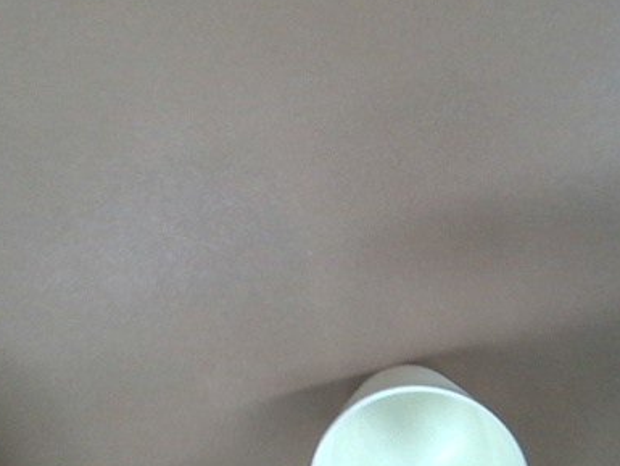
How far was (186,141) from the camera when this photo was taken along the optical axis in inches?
11.96

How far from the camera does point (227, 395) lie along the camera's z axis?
30.1 centimetres

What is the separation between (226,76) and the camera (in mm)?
302

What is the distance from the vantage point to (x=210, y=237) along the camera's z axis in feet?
0.993

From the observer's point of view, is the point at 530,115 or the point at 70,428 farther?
the point at 70,428

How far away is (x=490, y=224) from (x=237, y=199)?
0.119m

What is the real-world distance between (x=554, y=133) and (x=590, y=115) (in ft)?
0.056

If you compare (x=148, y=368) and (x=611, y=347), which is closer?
(x=611, y=347)

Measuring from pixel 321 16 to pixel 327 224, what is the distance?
0.096 m

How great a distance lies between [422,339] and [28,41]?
23.9 cm

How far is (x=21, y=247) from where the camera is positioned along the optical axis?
313 millimetres

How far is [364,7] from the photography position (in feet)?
0.966

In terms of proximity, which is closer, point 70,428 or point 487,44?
point 487,44

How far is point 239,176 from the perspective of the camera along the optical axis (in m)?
0.301

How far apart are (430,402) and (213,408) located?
106 millimetres

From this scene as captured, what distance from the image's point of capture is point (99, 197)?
0.309m

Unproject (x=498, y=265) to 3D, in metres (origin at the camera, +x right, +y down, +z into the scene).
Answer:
(0.087, 0.015, 0.287)

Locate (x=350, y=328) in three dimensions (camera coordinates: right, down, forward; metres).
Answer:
(0.019, 0.045, 0.295)

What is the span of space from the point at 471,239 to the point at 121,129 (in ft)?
0.573

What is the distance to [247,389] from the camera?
0.985ft

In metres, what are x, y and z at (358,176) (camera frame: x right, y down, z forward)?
(0.023, -0.026, 0.295)
